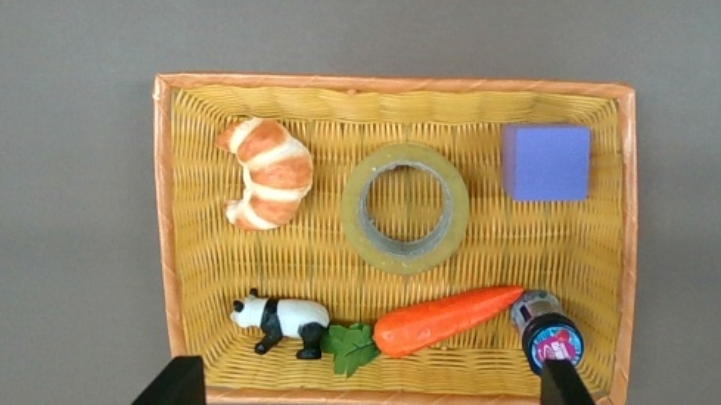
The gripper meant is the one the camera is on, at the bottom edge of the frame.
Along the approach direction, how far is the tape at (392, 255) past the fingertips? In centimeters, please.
Moving straight along its axis, the tool tip reaches the level of the tape at (392, 255) after 32.7 cm.
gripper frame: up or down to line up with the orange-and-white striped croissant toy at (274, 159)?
In the gripper's own frame, pointing straight at the orange-and-white striped croissant toy at (274, 159) requires the gripper to move up.
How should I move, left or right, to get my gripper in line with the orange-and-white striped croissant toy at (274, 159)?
Measured against the claw, the orange-and-white striped croissant toy at (274, 159) lies left.
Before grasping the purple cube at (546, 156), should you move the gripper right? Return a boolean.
true
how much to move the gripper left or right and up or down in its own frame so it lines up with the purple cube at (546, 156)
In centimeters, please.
To center the purple cube at (546, 156) on the tool axis, the gripper moves 12.2 cm to the right and 5.2 cm up.
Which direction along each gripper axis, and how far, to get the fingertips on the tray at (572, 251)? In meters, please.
The hand-frame displacement from the fingertips to the tray at (572, 251) is 0.163 m to the right, 0.040 m down and 0.369 m forward.
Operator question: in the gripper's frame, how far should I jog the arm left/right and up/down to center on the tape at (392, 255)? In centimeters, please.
The sideways and vertical offset from the gripper's axis to the tape at (392, 255) is 0.4 cm to the left and 3.4 cm down.
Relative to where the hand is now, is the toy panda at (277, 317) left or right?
The lateral correction needed for the toy panda at (277, 317) is to the left.
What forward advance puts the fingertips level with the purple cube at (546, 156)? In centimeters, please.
Ignoring sideways offset, the purple cube at (546, 156) is ahead of the fingertips along the gripper's pointing direction by 30.9 cm.
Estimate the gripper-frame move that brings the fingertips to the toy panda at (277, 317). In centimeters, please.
The fingertips will meet the toy panda at (277, 317) after a gripper-frame move of 10.9 cm to the left, 9.6 cm down and 34.5 cm forward.
